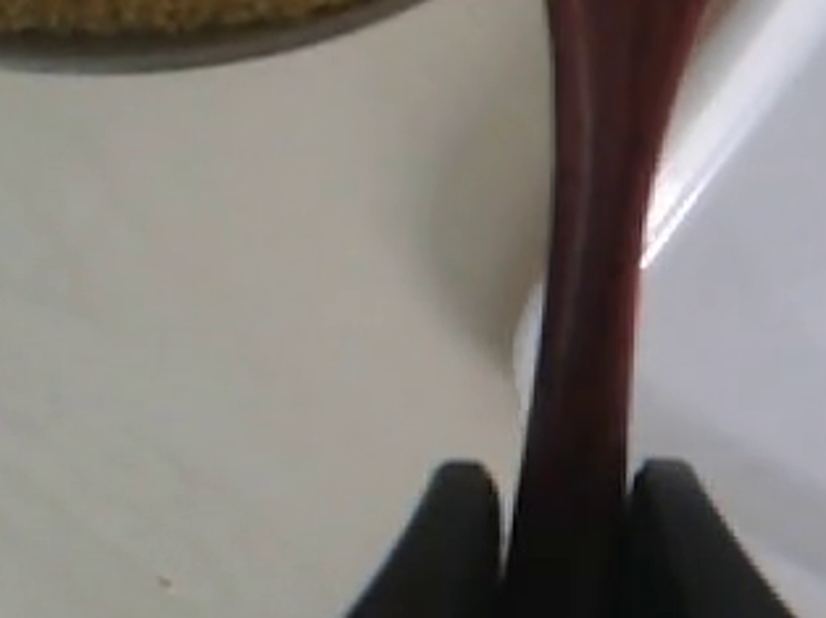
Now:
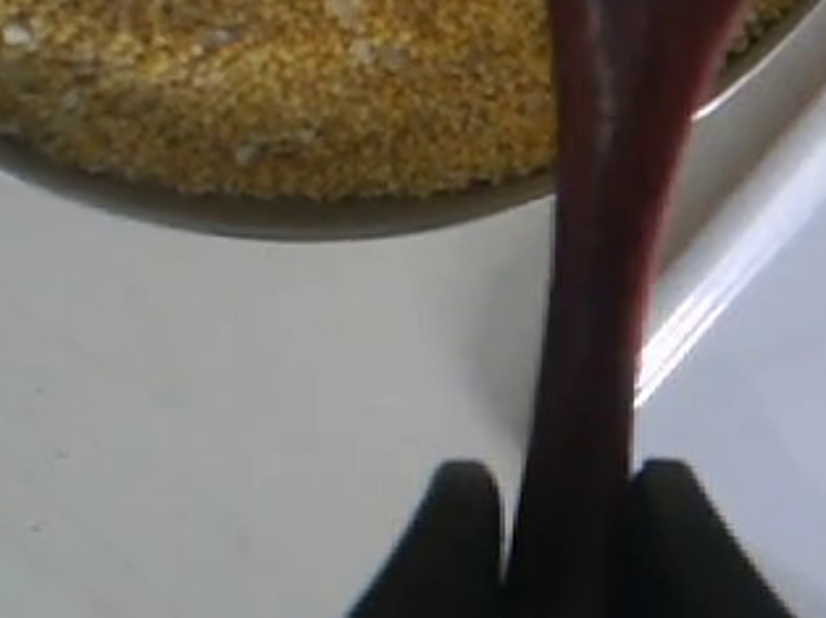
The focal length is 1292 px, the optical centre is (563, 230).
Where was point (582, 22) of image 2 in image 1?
moved
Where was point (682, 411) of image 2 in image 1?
[675, 302]
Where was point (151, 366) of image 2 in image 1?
[59, 289]
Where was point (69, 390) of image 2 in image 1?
out of view
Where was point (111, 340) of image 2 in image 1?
[9, 261]
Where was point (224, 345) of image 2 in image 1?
[140, 259]
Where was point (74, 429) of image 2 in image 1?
out of view
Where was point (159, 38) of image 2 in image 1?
out of view
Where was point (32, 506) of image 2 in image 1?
out of view
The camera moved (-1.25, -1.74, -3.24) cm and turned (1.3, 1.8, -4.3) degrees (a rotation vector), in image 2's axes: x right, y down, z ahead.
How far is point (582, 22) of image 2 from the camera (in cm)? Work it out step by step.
Match in image 1: it moved, so can't triangulate
Estimated depth ≈ 10.1 cm
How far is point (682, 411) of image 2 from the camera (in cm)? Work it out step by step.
Match in image 1: (675, 302)
Lens distortion: small
Without the rotation = (675, 302) rotated by (-1.3, -1.8, 4.3) degrees = (628, 338)
Disparity in y = 338 - 411 = -73 px
Pixels from centre = 338 - 230 = 108 px
Depth = (focal length × move down - pixels from centre × move ahead) / disparity = (1292 × (-1.74) - 108 × (-3.24)) / (-73) = (-2248.08 - (-349.92)) / (-73) = -1898.16 / (-73) = 26.0 cm
